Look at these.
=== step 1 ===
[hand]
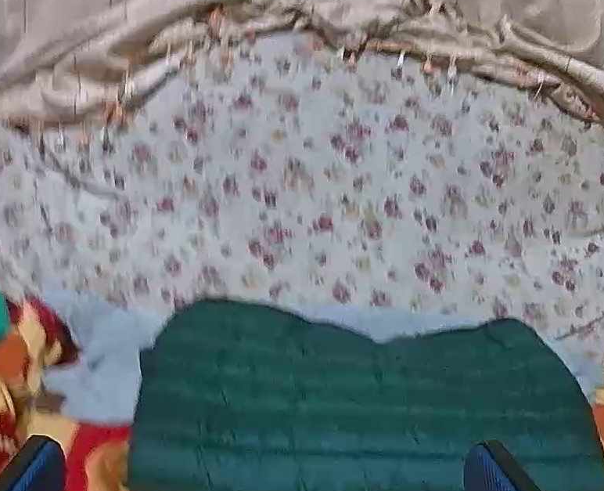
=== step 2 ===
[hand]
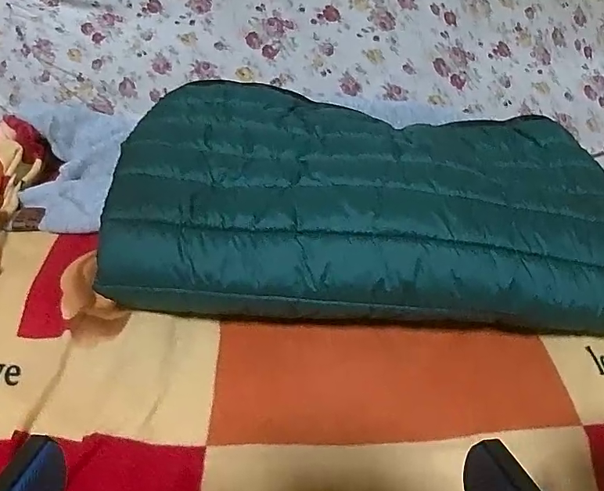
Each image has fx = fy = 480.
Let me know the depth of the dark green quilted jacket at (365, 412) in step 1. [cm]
38.9 centimeters

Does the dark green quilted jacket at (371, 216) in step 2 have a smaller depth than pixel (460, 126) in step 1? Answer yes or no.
yes

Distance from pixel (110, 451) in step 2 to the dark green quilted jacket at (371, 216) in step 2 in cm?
22.2 centimeters

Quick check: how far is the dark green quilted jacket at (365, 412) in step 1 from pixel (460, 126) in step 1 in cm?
56.0 centimeters

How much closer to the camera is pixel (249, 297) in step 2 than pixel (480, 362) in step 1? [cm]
19.6 centimeters

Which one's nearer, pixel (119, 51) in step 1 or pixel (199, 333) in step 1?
pixel (199, 333) in step 1

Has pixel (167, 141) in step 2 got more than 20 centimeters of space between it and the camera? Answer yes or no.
yes

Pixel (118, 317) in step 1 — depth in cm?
63.9 centimeters

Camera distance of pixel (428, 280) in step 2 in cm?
30.6 centimeters

